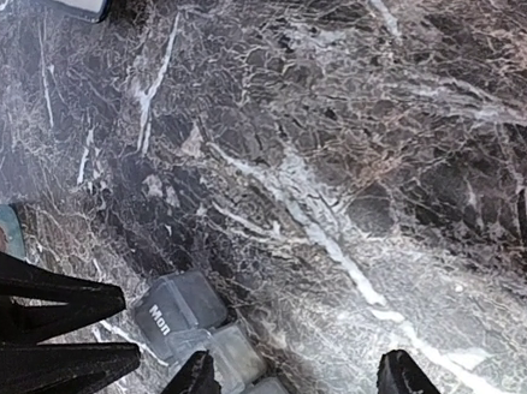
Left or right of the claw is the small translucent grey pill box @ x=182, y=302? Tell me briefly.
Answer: Left, I think.
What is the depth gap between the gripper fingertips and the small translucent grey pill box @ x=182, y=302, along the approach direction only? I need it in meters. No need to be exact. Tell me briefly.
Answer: 0.05 metres in the pointing direction.
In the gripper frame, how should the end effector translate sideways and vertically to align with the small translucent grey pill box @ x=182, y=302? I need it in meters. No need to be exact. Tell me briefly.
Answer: It's 0.05 metres left and 0.03 metres down.
